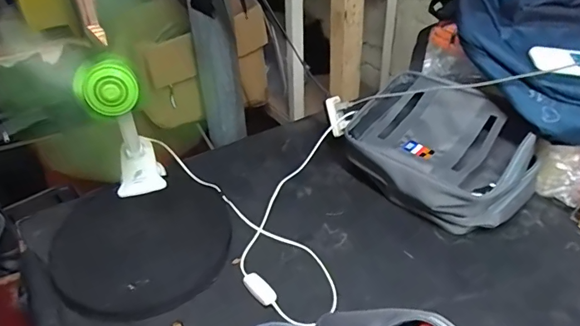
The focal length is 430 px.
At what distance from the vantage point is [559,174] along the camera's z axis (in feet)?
2.442

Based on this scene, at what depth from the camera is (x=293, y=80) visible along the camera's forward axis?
1.501m

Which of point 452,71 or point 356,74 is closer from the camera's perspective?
point 452,71

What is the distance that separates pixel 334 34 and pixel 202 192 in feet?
2.123

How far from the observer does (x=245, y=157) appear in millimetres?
893

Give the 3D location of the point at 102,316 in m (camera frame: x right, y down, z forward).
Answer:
(-0.257, 0.209, 0.576)

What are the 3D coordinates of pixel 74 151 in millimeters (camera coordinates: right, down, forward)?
(-676, -36, 1319)

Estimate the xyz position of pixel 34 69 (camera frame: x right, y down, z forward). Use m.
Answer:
(-0.791, -0.289, 1.300)

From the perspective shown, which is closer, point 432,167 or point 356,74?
point 432,167

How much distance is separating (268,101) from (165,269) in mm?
1013

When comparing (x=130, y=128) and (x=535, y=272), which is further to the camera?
(x=130, y=128)

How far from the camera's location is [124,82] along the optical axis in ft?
2.047

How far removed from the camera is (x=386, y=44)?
1566 mm

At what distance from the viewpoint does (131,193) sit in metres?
0.755

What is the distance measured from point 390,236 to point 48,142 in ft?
3.588

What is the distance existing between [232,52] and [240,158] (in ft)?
1.239

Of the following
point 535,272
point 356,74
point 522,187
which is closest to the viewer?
point 535,272

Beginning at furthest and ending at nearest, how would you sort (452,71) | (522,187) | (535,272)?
(452,71) > (522,187) > (535,272)

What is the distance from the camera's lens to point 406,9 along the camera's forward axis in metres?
1.478

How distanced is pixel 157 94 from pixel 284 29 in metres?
0.486

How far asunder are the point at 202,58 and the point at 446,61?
2.038 feet

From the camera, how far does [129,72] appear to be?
62.6 cm

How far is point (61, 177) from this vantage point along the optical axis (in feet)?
4.403
